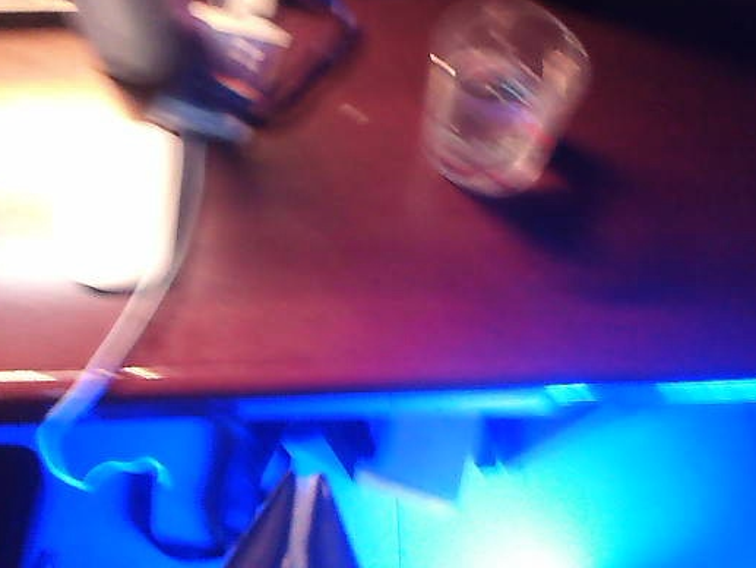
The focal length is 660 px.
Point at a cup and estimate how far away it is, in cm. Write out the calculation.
Pixel: (508, 71)
Opposite edges: (450, 179), (536, 6)
Apparent size = √((536 - 450)² + (179 - 6)²) = 193 px
Physical size ≈ 11.2 cm
Depth = focal length · physical size / apparent size = 660 · 11.2 / 193 = 38.3 cm
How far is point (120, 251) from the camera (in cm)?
39.4
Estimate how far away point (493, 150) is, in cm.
37.9
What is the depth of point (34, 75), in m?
0.45
